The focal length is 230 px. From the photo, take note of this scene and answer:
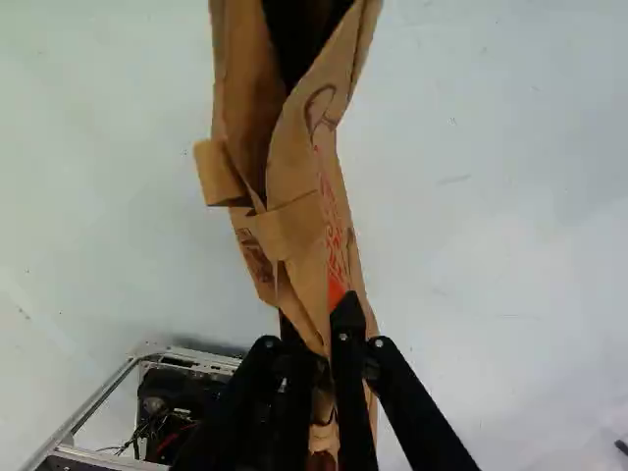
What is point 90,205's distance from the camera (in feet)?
1.72

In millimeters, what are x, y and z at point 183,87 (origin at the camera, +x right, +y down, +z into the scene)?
(-288, -327, 475)

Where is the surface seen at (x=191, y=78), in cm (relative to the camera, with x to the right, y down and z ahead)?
(-27.0, -34.4, 47.2)

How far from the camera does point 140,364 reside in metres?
0.54

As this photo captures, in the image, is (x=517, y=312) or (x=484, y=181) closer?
(x=484, y=181)

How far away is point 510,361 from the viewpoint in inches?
28.02

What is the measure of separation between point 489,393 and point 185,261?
993 mm

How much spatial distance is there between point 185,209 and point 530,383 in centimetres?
114.5

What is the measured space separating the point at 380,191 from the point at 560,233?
51.1 cm

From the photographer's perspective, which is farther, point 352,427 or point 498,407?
point 498,407

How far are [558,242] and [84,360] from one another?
4.384ft

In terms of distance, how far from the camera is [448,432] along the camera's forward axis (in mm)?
85

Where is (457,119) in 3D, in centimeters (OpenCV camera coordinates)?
(30.7, -28.8, 52.5)

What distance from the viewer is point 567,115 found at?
0.53 m

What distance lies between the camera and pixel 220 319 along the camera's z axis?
62.3 centimetres

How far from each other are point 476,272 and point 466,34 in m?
0.55

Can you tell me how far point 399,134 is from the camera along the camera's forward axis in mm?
528

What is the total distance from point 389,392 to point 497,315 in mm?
744

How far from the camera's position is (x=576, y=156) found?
55.9cm

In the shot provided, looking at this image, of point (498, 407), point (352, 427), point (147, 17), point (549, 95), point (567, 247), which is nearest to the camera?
point (352, 427)

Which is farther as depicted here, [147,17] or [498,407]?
[498,407]

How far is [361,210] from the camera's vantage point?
57.2cm

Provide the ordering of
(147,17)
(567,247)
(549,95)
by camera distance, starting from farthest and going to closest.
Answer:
1. (567,247)
2. (549,95)
3. (147,17)
